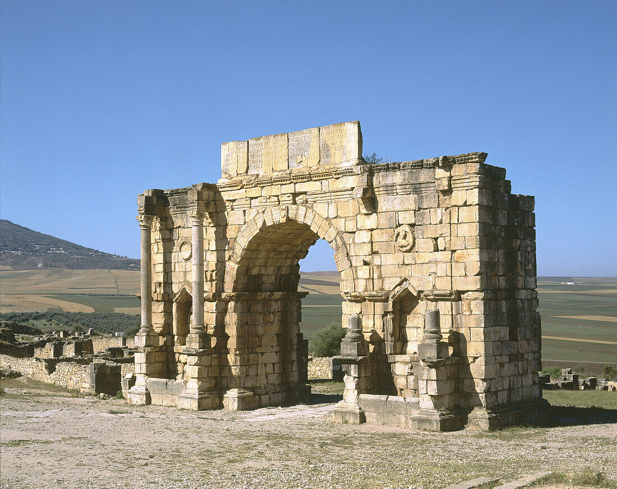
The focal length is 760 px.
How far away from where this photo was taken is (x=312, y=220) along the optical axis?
15.3 meters

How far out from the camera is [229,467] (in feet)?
33.1

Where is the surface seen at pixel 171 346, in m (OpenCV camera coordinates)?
(-3.22, 2.39, 17.77)

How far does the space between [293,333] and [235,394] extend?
215cm

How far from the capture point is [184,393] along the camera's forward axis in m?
16.3

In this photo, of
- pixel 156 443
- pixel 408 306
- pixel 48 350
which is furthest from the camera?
pixel 48 350

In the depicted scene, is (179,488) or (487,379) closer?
(179,488)

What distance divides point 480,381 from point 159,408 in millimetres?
7229

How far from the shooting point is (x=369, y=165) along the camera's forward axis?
47.5 ft

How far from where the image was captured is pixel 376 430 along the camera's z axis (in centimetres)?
1295

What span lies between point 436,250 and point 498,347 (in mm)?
2020

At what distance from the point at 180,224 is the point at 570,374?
13794mm

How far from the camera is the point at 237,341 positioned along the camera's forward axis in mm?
16375

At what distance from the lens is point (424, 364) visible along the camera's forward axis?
42.2 ft

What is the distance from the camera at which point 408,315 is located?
14.2 meters

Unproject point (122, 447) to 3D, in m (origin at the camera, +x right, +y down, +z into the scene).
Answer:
(-2.80, 3.06, 11.40)

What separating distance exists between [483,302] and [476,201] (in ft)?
5.69

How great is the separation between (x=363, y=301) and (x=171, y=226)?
5.62 m

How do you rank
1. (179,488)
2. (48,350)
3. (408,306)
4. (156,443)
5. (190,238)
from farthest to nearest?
(48,350) → (190,238) → (408,306) → (156,443) → (179,488)

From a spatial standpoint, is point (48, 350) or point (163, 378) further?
point (48, 350)

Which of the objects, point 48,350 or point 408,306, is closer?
point 408,306

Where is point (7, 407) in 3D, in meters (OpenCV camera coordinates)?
(-6.41, 3.47, 16.09)

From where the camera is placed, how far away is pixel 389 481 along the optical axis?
9125 mm
